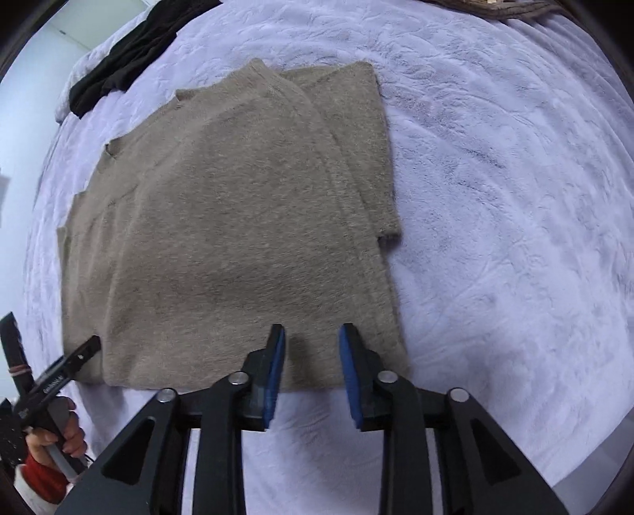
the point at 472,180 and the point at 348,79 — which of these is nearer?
the point at 472,180

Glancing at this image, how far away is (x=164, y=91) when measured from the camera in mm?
220

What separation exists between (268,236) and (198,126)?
0.146 m

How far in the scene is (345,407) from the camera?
0.434ft

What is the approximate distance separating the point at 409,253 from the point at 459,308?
45 mm

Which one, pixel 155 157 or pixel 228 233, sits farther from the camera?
pixel 155 157

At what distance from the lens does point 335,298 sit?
139 mm

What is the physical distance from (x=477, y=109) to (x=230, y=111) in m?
0.213

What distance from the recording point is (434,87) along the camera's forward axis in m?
0.141

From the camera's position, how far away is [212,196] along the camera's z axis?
6.53 inches

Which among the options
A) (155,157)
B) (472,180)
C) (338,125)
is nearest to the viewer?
(472,180)

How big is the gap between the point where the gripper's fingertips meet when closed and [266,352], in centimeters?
3.9

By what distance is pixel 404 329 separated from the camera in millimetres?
130

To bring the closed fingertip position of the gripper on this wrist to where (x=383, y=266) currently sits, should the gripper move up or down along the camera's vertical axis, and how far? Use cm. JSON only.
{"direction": "up", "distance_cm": 3.9}

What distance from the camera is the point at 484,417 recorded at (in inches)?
1.94

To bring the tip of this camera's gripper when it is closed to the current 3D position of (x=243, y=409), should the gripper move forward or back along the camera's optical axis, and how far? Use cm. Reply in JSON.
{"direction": "back", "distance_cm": 6.3}

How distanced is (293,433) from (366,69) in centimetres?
28.8

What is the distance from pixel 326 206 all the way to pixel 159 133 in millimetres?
219

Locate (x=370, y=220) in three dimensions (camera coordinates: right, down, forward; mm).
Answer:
(35, -30, 139)

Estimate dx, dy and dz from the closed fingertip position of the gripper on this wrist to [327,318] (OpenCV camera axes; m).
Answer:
(0.009, -0.009, 0.009)

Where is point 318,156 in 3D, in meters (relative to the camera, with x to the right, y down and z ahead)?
(0.005, -0.077, 0.152)

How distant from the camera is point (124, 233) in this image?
0.189m

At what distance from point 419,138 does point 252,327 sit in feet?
0.555

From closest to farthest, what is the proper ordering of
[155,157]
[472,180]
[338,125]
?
[472,180] → [338,125] → [155,157]

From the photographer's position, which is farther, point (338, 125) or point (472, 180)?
point (338, 125)

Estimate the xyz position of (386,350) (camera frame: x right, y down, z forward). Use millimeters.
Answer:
(42, 44, 128)

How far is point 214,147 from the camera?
0.173 m
